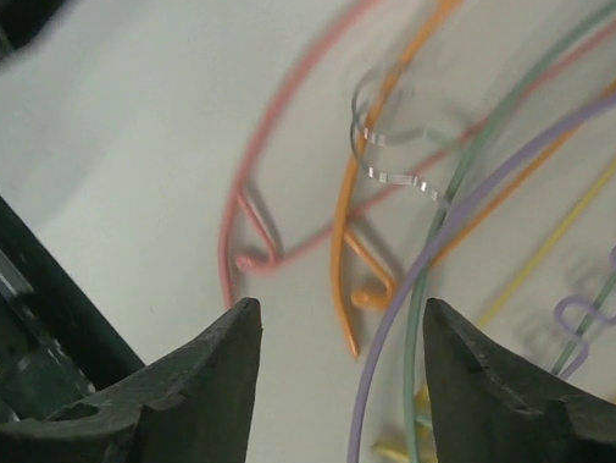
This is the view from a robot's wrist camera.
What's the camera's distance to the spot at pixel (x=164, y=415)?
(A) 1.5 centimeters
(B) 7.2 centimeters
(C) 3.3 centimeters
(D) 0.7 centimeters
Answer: (B)
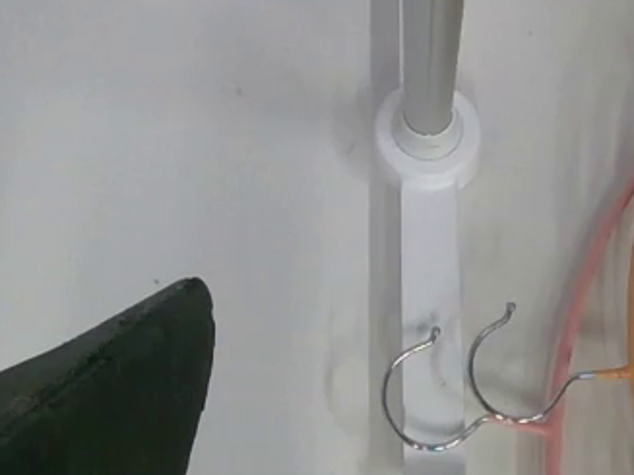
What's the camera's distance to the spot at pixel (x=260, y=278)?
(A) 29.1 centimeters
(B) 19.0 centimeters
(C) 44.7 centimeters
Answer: (C)
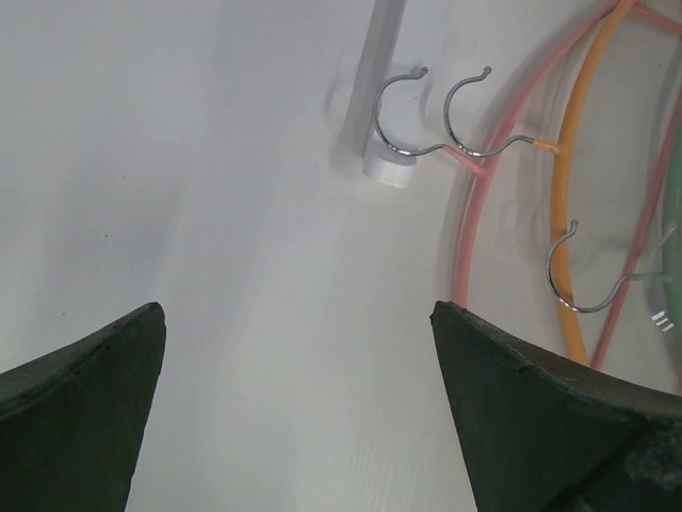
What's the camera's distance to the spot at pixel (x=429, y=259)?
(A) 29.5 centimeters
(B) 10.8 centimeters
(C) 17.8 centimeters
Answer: (A)
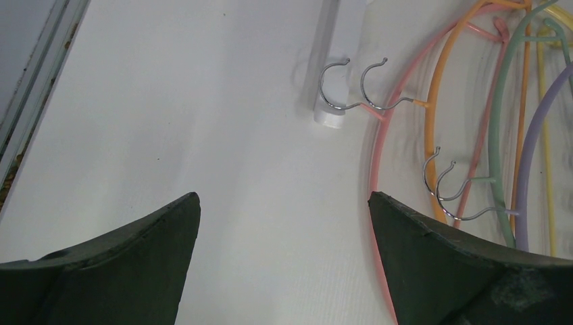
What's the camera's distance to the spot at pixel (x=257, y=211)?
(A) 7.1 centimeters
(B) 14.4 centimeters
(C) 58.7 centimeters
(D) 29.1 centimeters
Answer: (D)
